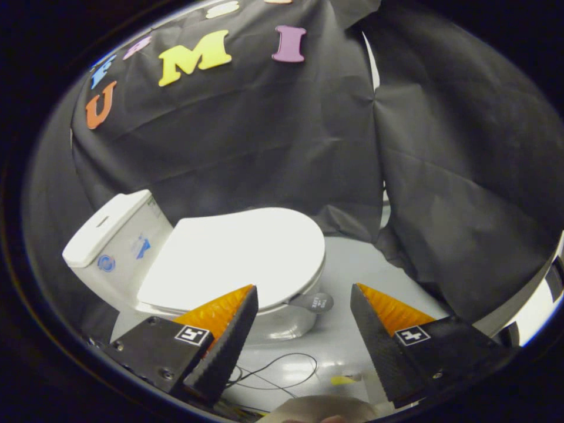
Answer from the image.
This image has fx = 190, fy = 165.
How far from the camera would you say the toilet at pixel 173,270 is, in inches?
15.7 in
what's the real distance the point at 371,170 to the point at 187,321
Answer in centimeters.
104.9 cm
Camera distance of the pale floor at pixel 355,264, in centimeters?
82.8 cm
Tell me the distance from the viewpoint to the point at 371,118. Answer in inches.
29.1 in
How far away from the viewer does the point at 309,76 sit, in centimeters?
71.9 cm
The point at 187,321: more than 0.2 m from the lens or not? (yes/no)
No
